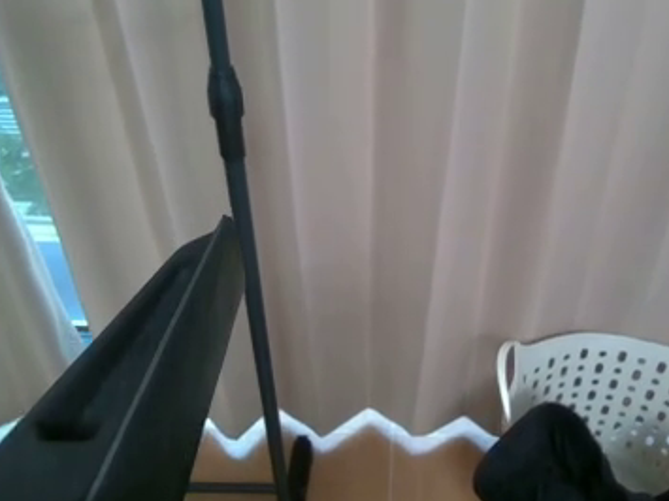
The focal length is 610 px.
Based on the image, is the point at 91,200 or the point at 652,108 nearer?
the point at 652,108

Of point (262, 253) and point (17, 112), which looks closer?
point (17, 112)

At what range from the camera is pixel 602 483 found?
759 mm

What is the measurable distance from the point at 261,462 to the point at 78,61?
0.790 metres

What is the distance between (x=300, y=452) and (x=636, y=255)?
739 millimetres

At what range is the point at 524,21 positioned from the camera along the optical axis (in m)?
0.756

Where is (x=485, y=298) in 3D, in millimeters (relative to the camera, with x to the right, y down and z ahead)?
(266, 85, 1045)

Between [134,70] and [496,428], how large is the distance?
91.1 centimetres

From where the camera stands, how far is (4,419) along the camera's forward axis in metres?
1.308

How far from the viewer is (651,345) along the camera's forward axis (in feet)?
3.318

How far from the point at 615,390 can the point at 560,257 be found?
335 mm

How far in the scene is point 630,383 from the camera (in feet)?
3.465

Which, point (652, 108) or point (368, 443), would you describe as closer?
point (652, 108)

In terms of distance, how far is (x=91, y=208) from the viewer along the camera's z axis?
0.971 m

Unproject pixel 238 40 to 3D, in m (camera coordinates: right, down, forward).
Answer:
(-0.119, -0.268, 0.816)

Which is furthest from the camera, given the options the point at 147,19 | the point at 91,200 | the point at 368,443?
the point at 368,443

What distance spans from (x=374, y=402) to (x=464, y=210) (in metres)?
0.527

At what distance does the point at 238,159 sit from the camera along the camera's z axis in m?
0.664

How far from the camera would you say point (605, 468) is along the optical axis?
770 mm

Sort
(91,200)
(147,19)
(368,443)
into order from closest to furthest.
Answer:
(147,19) < (91,200) < (368,443)

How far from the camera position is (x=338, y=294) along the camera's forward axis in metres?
1.053

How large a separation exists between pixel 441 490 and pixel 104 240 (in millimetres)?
756

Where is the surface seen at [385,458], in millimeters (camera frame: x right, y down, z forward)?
(105, 424, 1221)
